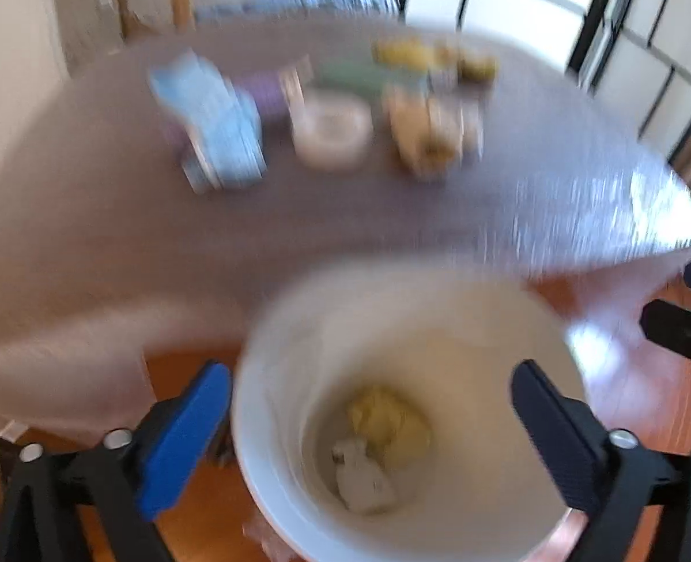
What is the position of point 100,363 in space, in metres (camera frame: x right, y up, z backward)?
(-0.109, -0.037, -0.127)

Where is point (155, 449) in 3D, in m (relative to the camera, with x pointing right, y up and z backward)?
(-0.043, -0.038, -0.065)

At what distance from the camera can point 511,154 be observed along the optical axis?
23.4 cm

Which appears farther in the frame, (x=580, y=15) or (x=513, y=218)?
(x=580, y=15)

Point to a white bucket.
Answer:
(279,449)

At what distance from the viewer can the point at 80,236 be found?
161 millimetres

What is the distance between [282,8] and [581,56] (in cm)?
178.4

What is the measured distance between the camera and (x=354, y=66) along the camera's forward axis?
26.6 cm

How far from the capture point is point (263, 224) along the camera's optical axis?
0.175m

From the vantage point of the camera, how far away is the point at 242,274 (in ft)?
0.519

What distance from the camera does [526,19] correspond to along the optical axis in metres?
0.882

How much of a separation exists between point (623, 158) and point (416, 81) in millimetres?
235

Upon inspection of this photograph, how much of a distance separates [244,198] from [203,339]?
0.271 ft

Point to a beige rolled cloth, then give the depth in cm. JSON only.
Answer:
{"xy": [429, 131], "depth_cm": 21.2}

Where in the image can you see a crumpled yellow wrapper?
(389, 420)

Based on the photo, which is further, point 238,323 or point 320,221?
point 320,221

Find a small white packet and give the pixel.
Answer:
(363,483)

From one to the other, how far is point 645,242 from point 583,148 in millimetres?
114

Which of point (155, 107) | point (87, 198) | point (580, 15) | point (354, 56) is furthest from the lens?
point (580, 15)

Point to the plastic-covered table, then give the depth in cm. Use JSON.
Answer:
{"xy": [83, 218], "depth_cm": 16.9}

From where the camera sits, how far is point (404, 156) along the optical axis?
8.33 inches

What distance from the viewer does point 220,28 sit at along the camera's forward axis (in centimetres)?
36.9

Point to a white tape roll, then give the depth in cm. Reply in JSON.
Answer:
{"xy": [334, 128], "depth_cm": 19.9}
